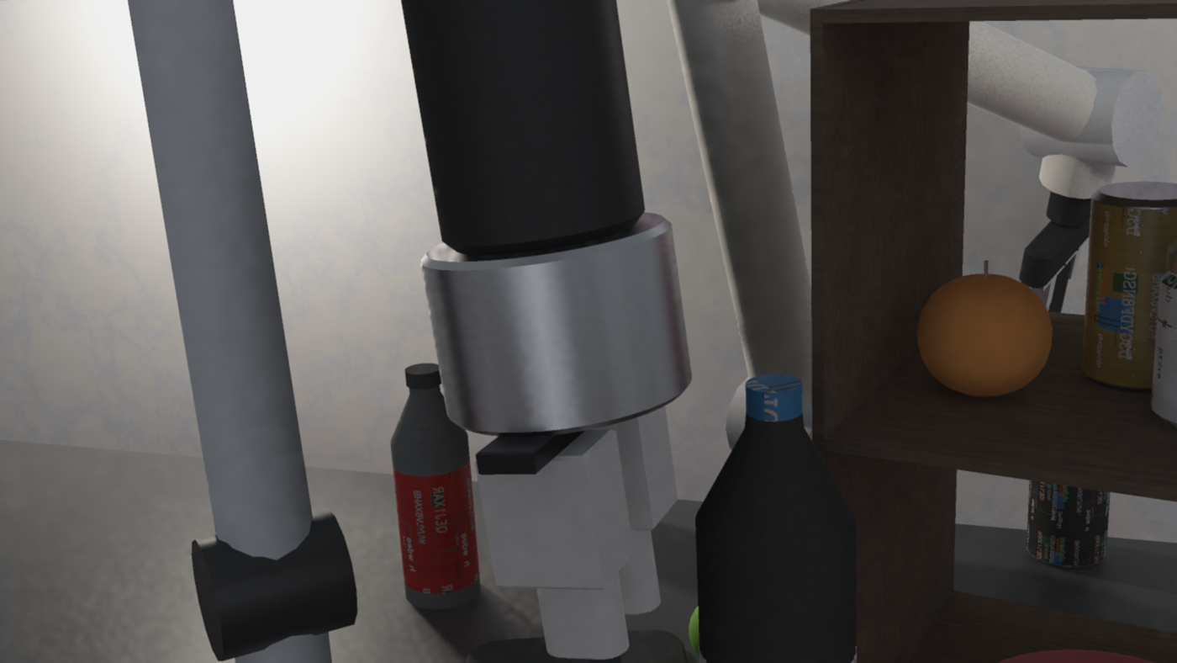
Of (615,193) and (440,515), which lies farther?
(440,515)

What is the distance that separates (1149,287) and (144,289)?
1.406 meters

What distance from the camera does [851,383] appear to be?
83.1 centimetres

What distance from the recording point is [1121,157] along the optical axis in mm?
1222

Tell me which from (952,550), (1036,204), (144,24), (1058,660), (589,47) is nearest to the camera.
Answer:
(589,47)

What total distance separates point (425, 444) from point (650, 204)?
571 millimetres

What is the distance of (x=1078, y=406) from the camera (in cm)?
82.5

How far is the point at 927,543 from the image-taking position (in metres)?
1.032

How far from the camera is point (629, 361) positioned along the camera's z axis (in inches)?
13.43

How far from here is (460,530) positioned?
114.0 cm

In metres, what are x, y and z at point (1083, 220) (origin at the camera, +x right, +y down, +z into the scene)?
(0.477, -0.107, 1.305)

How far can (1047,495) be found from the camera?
1.150 meters

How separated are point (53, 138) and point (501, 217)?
5.476 ft

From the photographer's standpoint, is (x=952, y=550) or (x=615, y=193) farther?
(x=952, y=550)

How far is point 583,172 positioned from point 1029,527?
953mm

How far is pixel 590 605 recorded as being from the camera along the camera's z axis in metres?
0.364

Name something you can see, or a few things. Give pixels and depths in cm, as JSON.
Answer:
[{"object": "bottle", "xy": [434, 497], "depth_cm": 112.2}]

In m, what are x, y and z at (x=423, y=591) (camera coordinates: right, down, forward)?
(-0.140, 0.220, 1.149)
